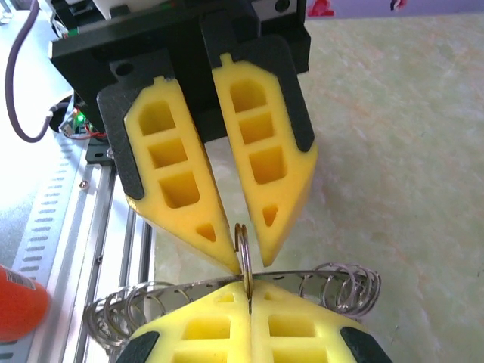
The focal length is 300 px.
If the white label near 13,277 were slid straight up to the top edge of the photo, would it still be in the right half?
no

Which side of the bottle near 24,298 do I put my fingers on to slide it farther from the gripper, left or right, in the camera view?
right

